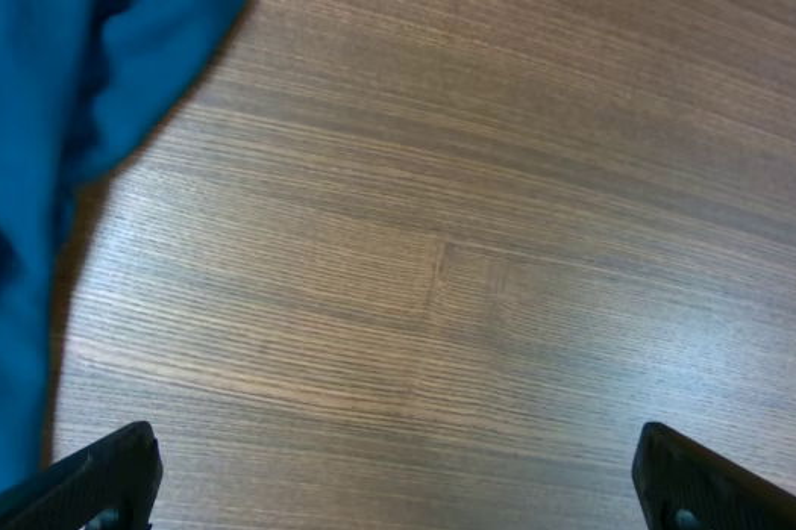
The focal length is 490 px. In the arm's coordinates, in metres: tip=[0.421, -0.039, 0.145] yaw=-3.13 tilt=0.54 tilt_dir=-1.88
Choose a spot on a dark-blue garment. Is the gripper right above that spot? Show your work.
Dark-blue garment: pixel (78, 70)
Going straight down, the gripper lands at: (342, 354)
Gap right in the picture: about -0.115 m
Gap up in the picture: about 0.124 m
Picture right, in the arm's axes = (cos(yaw), sin(yaw)) = (cos(-3.13), sin(-3.13)) = (-1.000, -0.012)
Picture up, in the arm's axes = (-sin(yaw), cos(yaw)) = (0.012, -1.000)
Move = gap right * picture right + gap up * picture up = -0.115 * (-1.000, -0.012) + 0.124 * (0.012, -1.000) = (0.116, -0.123) m
Goal = tip + move = (0.421, -0.039) + (0.116, -0.123) = (0.537, -0.162) m
Distance to move = sqrt(0.116^2 + (-0.123)^2) = 0.169 m
Lined up (within 0.02 m)? 0.169 >= 0.02, so no
